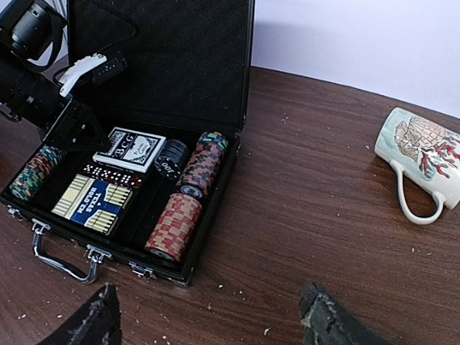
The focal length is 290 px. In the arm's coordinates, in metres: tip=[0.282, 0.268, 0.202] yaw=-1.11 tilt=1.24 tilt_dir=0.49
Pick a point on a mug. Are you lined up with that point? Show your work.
Mug: at (422, 151)
Spot straight below the gripper: below the image
Gap right in the image ≈ 0.254 m
Gap up in the image ≈ 0.176 m
Image right, in the arm's axes = (cos(yaw), sin(yaw)) = (cos(-1.11), sin(-1.11)) = (0.445, -0.896)
Image up, in the arm's axes = (-sin(yaw), cos(yaw)) = (0.896, 0.445)
Move = gap right · image right + gap up · image up = 0.254 · (0.445, -0.896) + 0.176 · (0.896, 0.445) = (0.271, -0.149) m
Goal = tip + move = (0.282, 0.268) + (0.271, -0.149) = (0.553, 0.119) m
Length of the move = √(0.271² + (-0.149)²) = 0.309 m
Lined up (within 0.02 m)? 0.309 ≥ 0.02, so no
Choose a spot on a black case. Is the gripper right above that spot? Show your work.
Black case: at (182, 87)
Spot straight below the gripper: below the image
Gap right in the image ≈ -0.044 m
Gap up in the image ≈ 0.320 m
Image right, in the arm's axes = (cos(yaw), sin(yaw)) = (cos(-1.11), sin(-1.11)) = (0.445, -0.896)
Image up, in the arm's axes = (-sin(yaw), cos(yaw)) = (0.896, 0.445)
Move = gap right · image right + gap up · image up = -0.044 · (0.445, -0.896) + 0.320 · (0.896, 0.445) = (0.267, 0.182) m
Goal = tip + move = (0.282, 0.268) + (0.267, 0.182) = (0.549, 0.450) m
Length of the move = √(0.267² + 0.182²) = 0.323 m
Lined up (within 0.02 m)? 0.323 ≥ 0.02, so no
